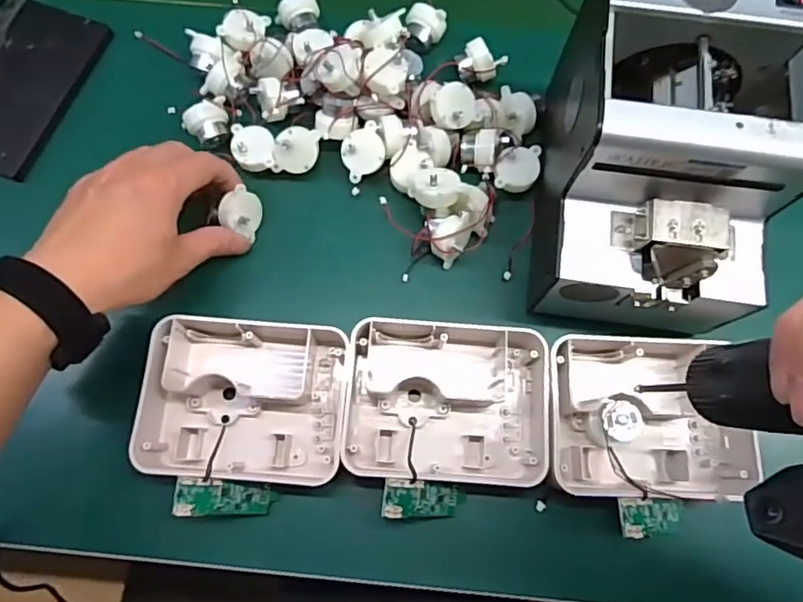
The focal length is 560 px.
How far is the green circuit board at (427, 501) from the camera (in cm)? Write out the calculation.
Edges: (382, 494), (463, 500)
Actual size ≈ 5.0 cm
Size in the image = sqrt((463 - 382)^2 + (500 - 494)^2) = 81 px
Depth = focal length * actual size / size in the image = 560 * 5.0 / 81 = 34.6 cm
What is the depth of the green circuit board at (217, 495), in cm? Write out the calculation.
Edges: (173, 497), (277, 497)
Actual size ≈ 6.4 cm
Size in the image = 277 - 173 = 104 px
Depth = focal length * actual size / size in the image = 560 * 6.4 / 104 = 34.5 cm
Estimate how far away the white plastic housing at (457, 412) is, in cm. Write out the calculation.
Edges: (345, 402), (549, 402)
Actual size ≈ 13.4 cm
Size in the image = 549 - 345 = 204 px
Depth = focal length * actual size / size in the image = 560 * 13.4 / 204 = 36.8 cm
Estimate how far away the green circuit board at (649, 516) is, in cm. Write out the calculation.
Edges: (619, 518), (680, 517)
Actual size ≈ 3.8 cm
Size in the image = sqrt((680 - 619)^2 + (518 - 517)^2) = 61 px
Depth = focal length * actual size / size in the image = 560 * 3.8 / 61 = 34.9 cm
